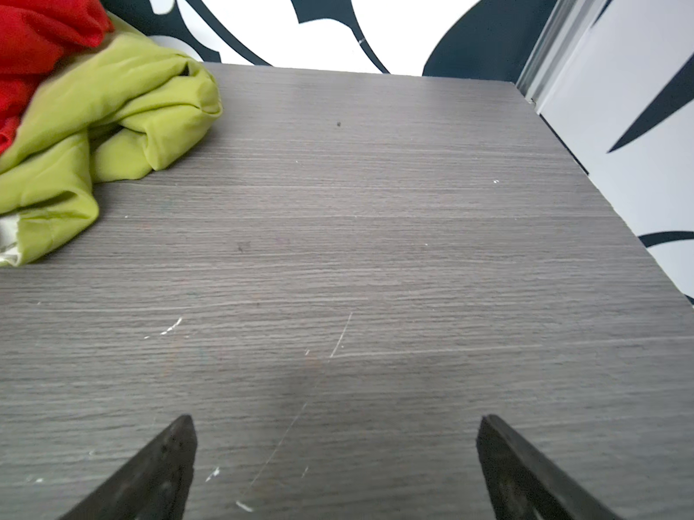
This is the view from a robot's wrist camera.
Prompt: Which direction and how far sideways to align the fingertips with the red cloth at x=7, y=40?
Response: 21 centimeters left

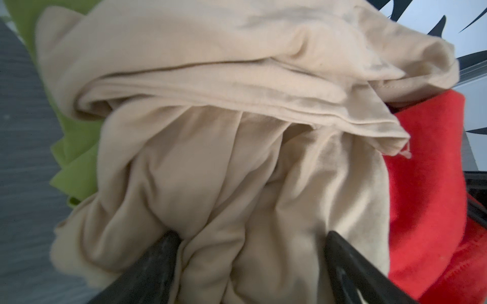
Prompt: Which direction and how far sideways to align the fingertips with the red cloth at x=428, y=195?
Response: 11 centimeters right

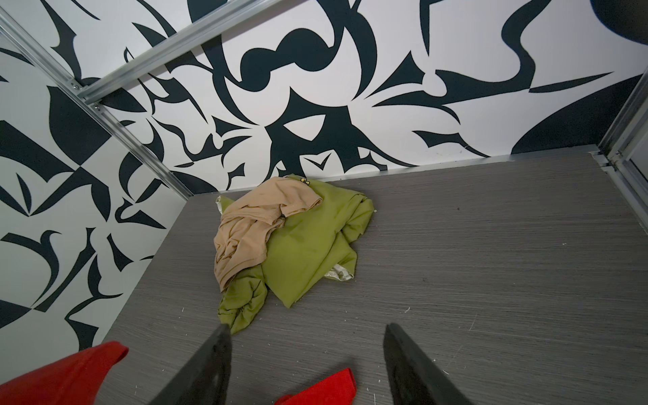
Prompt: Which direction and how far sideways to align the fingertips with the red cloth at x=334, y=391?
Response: 4 centimeters right

